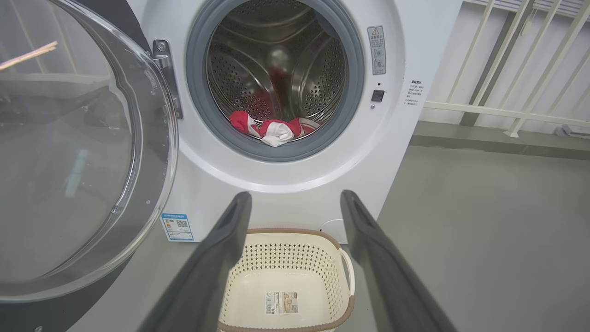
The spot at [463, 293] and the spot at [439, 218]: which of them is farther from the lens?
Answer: spot at [439, 218]
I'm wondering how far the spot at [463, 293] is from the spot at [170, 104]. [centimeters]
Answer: 79.7
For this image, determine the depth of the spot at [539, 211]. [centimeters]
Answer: 86.7
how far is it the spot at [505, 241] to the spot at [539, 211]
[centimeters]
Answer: 32.3
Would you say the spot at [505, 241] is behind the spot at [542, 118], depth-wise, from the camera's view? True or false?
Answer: false
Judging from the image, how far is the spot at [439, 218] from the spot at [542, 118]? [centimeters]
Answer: 117.4
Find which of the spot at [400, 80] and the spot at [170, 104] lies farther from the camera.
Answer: spot at [400, 80]
